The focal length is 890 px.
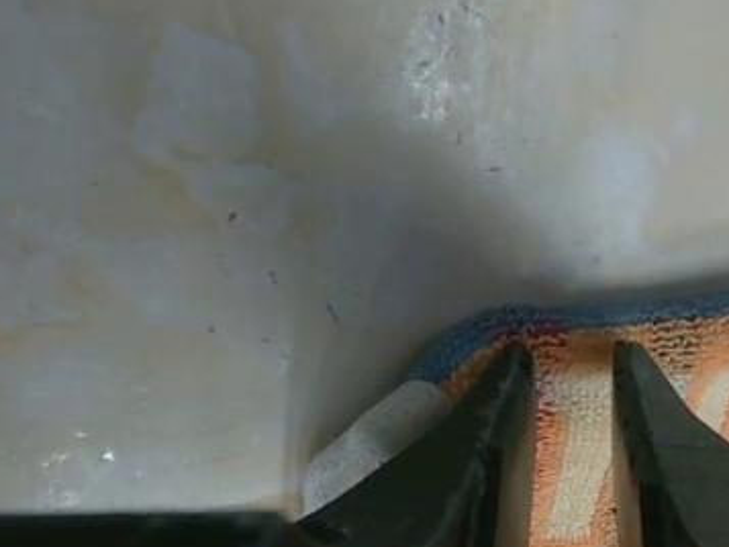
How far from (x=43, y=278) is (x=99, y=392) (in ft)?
0.064

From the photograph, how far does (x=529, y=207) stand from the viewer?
0.447 feet

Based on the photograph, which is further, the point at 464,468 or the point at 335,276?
the point at 335,276

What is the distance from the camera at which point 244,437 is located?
14.3 cm

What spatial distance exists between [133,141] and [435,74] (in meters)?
0.039

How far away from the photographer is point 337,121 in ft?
0.392

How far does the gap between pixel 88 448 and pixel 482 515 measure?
0.070 m

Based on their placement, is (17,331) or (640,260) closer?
(17,331)

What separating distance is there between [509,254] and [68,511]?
74 millimetres

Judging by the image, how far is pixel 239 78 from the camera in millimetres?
113

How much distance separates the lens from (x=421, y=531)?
7.5cm

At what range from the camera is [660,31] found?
12.6cm

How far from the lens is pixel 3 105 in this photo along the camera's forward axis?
0.108 metres

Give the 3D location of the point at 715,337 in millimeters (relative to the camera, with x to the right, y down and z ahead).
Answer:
(66, 12, 158)

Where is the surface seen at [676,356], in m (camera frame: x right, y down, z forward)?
(0.058, 0.016, 0.158)

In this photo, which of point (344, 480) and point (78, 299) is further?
point (344, 480)

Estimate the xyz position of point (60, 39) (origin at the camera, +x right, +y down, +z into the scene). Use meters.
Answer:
(-0.032, -0.026, 0.105)

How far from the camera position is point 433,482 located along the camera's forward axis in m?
0.088

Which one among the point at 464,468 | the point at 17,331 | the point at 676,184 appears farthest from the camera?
the point at 676,184

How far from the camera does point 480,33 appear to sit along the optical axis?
0.118 metres

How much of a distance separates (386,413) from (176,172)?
0.050 m

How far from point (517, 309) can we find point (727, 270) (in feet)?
0.148

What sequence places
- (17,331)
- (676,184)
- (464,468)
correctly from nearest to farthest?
1. (464,468)
2. (17,331)
3. (676,184)
